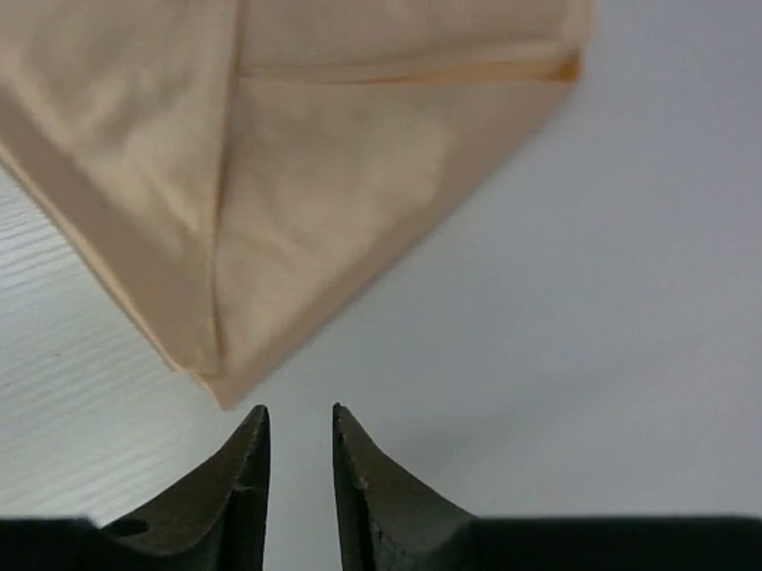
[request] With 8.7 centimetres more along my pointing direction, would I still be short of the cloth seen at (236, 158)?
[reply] yes
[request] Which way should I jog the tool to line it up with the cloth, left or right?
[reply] left
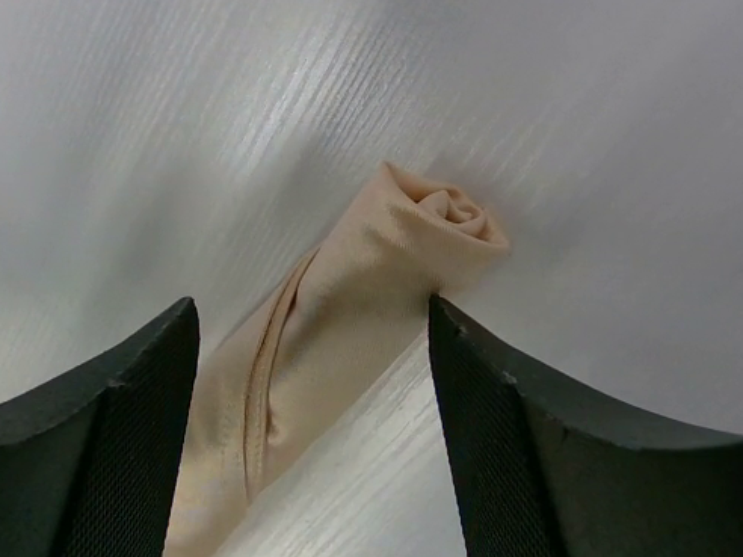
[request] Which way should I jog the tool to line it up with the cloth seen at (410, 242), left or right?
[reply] right
